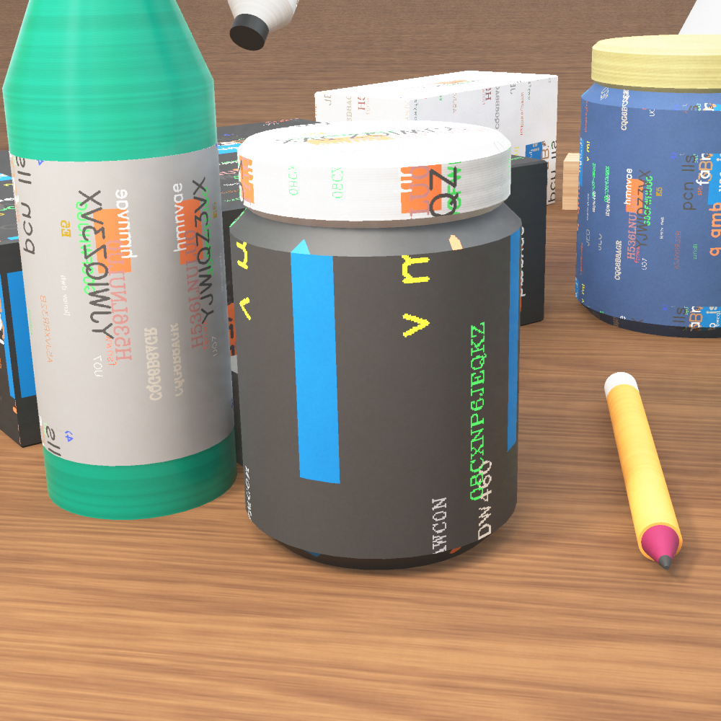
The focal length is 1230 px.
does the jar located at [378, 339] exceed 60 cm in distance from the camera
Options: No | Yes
No
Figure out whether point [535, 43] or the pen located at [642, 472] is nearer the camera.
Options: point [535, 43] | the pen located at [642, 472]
the pen located at [642, 472]
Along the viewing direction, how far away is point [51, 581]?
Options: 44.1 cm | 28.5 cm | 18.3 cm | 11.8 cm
28.5 cm
